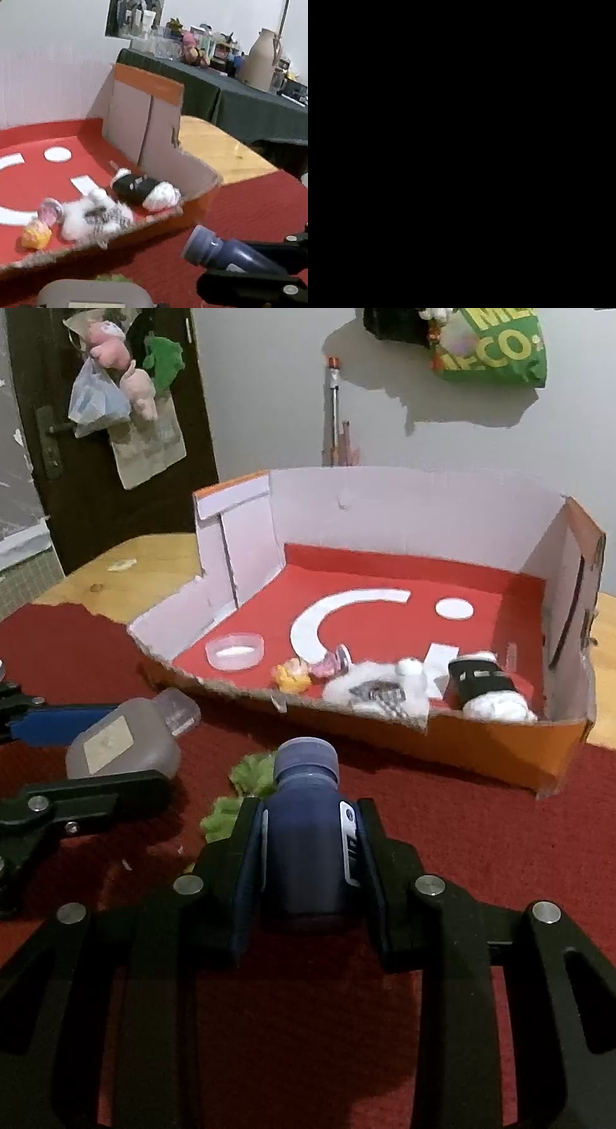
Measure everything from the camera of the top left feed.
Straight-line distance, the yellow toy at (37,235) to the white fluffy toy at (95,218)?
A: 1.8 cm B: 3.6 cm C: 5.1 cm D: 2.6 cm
C: 5.1 cm
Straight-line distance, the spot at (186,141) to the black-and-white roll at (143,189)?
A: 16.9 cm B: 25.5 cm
B: 25.5 cm
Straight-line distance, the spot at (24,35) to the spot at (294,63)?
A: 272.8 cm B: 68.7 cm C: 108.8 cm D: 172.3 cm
D: 172.3 cm
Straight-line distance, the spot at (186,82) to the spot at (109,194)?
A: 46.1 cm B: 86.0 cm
B: 86.0 cm
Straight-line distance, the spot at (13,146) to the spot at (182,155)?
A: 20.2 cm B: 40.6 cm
A: 20.2 cm
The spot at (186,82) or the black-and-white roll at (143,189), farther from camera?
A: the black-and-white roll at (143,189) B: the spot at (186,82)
B: the spot at (186,82)
